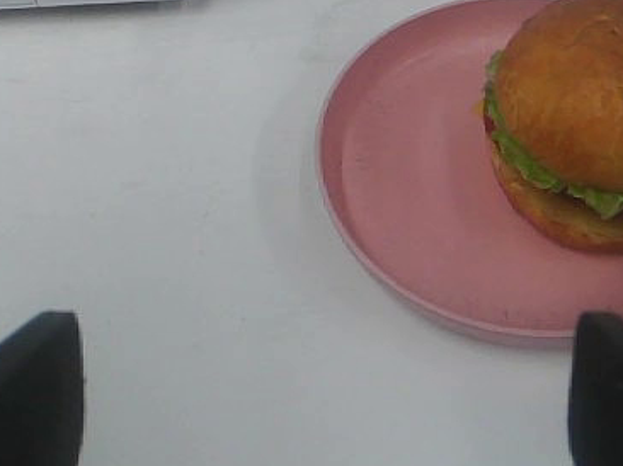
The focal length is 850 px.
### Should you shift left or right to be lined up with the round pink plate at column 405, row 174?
right

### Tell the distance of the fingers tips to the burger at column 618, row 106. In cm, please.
25.0

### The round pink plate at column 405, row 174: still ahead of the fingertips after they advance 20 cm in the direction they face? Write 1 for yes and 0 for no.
1

